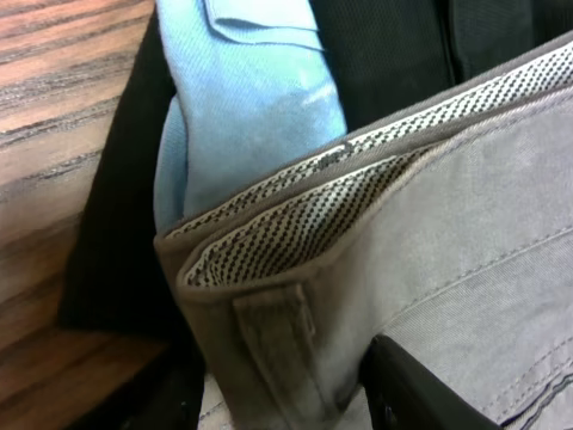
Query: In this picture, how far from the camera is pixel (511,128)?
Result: 0.088 meters
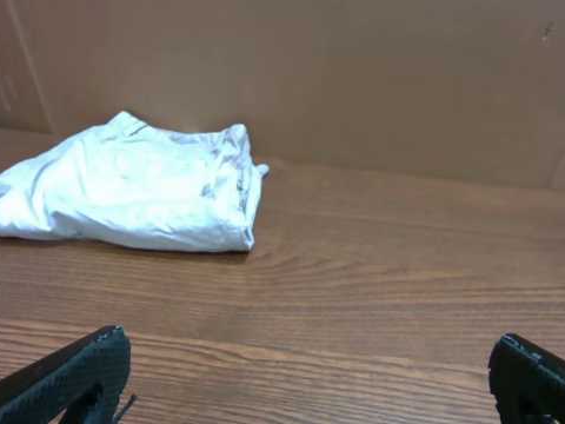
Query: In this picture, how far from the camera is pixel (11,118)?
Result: 0.644 meters
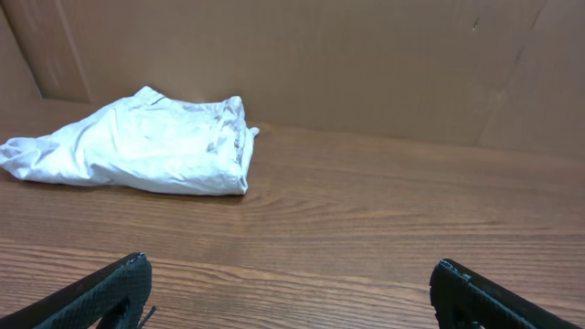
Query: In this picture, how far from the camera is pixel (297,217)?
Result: 0.375 meters
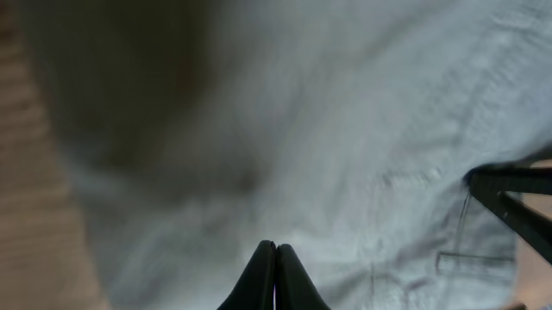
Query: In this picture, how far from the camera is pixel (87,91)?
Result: 0.104 meters
